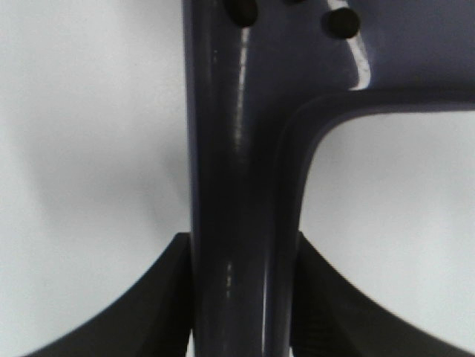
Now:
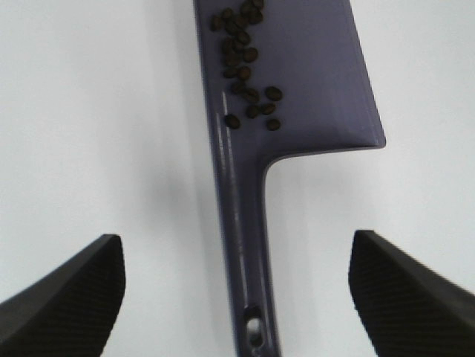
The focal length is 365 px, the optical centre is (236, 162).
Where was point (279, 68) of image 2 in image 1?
out of view
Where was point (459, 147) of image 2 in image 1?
out of view
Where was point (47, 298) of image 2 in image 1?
on the gripper
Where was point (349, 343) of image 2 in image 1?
hidden
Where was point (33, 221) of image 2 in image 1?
out of view
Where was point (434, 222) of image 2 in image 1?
out of view
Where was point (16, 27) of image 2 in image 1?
out of view
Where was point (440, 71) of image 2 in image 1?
out of view
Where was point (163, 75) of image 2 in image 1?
out of view
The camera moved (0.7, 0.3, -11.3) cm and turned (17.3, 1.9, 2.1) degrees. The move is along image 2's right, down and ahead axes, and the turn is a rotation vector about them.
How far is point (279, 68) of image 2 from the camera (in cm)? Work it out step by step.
Same point in image 1: out of view, so can't triangulate
Depth by eye ≈ 25.2 cm
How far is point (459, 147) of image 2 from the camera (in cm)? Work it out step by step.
Same point in image 1: out of view, so can't triangulate
Depth by eye ≈ 27.0 cm
